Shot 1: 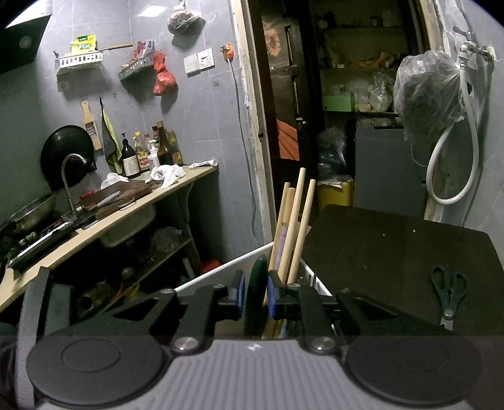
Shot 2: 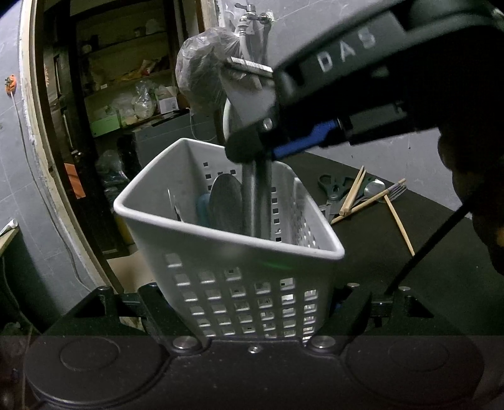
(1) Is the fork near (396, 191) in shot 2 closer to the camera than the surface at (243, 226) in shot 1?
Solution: yep
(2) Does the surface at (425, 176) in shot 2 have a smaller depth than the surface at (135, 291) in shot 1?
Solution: yep
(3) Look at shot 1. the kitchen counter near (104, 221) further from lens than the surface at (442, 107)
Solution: yep
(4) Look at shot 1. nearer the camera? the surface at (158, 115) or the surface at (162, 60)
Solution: surface at (162, 60)
